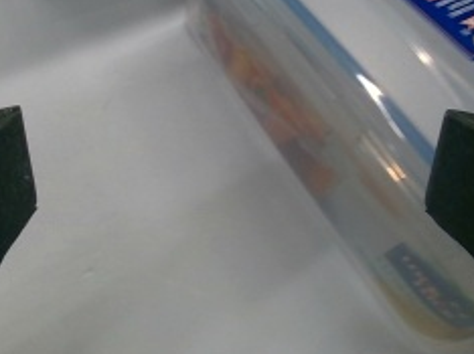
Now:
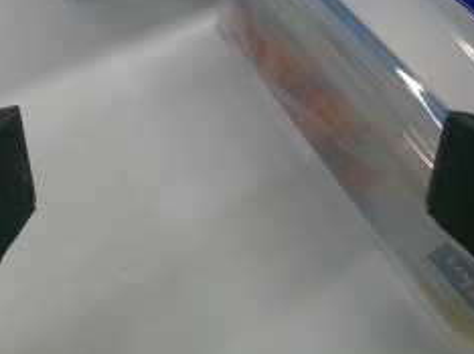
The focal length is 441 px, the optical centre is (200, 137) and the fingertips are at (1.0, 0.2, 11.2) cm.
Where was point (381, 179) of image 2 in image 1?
[342, 180]
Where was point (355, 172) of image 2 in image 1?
[317, 174]
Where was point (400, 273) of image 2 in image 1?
[359, 271]
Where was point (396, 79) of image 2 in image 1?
[357, 85]
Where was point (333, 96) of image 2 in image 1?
[297, 99]
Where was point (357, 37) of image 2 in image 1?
[321, 42]
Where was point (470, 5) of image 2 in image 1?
[428, 14]
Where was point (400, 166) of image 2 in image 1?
[359, 169]
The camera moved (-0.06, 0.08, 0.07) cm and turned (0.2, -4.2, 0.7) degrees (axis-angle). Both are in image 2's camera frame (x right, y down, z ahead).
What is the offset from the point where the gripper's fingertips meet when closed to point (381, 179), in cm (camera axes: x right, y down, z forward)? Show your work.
Same point in image 1: (342, 180)
Lens distortion: small
Corrected for the turn = (342, 180) rotated by (-0.2, 4.2, -0.7) degrees = (379, 181)
Shift in x = 379 - 381 = -2 px, too small to triangulate
Depth ≈ 14.8 cm
Right of the camera = (x - centre x) · depth / focal length = (381 - 200) · 14.8 / 441 = 6.1 cm
Down from the camera = (y - centre y) · depth / focal length = (179 - 137) · 14.8 / 441 = 1.4 cm
Offset = (right, down, depth) - fingertips = (6.1, 1.4, 14.8) - (1.0, 0.2, 11.2) = (5.1, 1.2, 3.6) cm
Would closing now pinch that exact spot? no
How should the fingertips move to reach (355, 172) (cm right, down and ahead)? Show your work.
Same point in image 1: (317, 174)
Lens distortion: small
Corrected for the turn = (317, 174) rotated by (-0.2, 4.2, -0.7) degrees = (353, 175)
Shift in y = 175 - 172 = 3 px, too small to triangulate
Depth ≈ 16.1 cm
Right of the camera = (x - centre x) · depth / focal length = (355 - 200) · 16.1 / 441 = 5.7 cm
Down from the camera = (y - centre y) · depth / focal length = (172 - 137) · 16.1 / 441 = 1.3 cm
Offset = (right, down, depth) - fingertips = (5.7, 1.3, 16.1) - (1.0, 0.2, 11.2) = (4.7, 1.1, 4.9) cm
Would closing now pinch that exact spot? no
